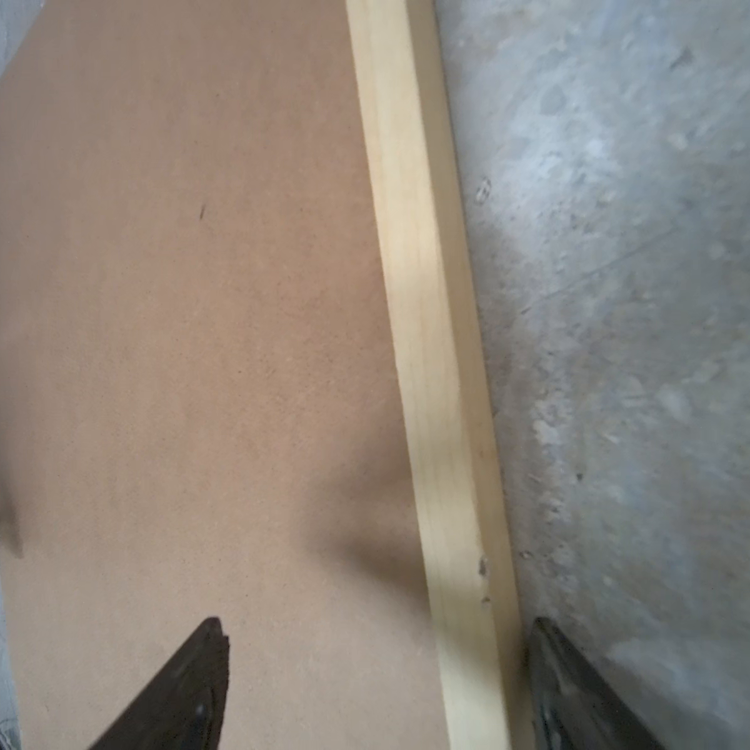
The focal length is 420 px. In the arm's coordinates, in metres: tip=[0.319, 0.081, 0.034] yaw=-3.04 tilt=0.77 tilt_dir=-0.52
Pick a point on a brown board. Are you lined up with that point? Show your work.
Brown board: pixel (190, 397)
Spot straight below the gripper: (420, 608)
Offset right in the image ≈ -0.092 m
Offset up in the image ≈ 0.051 m
Image right, in the arm's axes = (cos(yaw), sin(yaw)) = (cos(-3.04), sin(-3.04)) = (-0.995, -0.101)
Image up, in the arm's axes = (-sin(yaw), cos(yaw)) = (0.101, -0.995)
Move = offset right × image right + offset up × image up = -0.092 × (-0.995, -0.101) + 0.051 × (0.101, -0.995) = (0.097, -0.041) m
Goal = tip + move = (0.319, 0.081) + (0.097, -0.041) = (0.416, 0.040) m
Distance to move = √(0.097² + (-0.041)²) = 0.105 m
Lined up (within 0.02 m)? 0.105 ≥ 0.02, so no
